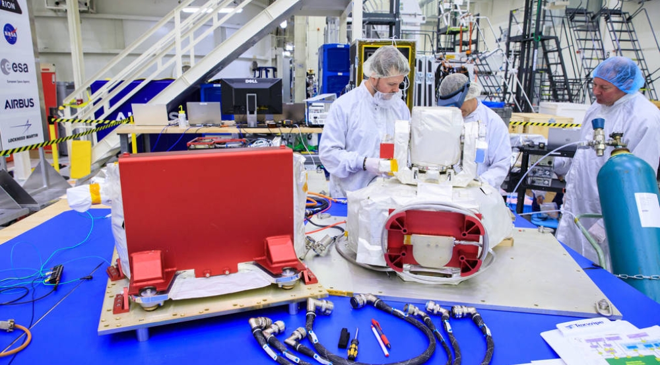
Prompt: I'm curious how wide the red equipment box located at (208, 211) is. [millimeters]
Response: roughly 523 millimeters

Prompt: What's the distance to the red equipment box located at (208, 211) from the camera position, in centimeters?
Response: roughly 148.9 centimeters

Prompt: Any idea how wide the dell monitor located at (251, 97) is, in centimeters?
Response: roughly 53.9 centimeters

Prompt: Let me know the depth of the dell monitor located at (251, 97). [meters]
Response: roughly 4.315 meters

